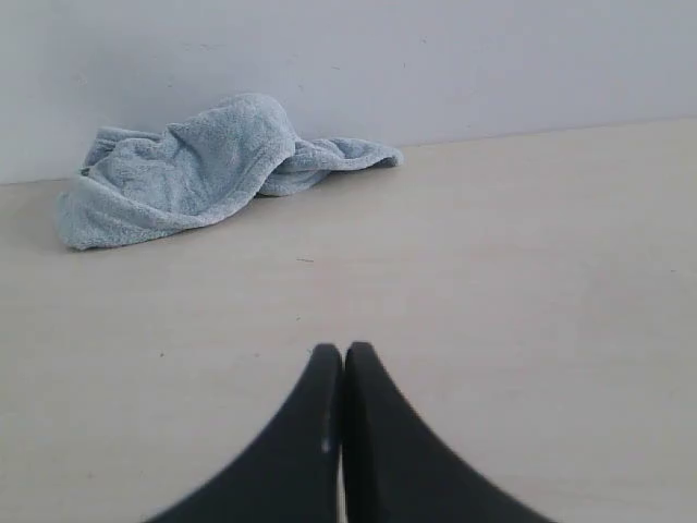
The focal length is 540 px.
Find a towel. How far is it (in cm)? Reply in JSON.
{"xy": [184, 169], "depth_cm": 59.6}
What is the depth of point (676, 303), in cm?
37.5
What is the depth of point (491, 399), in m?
0.328
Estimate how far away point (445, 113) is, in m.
0.648
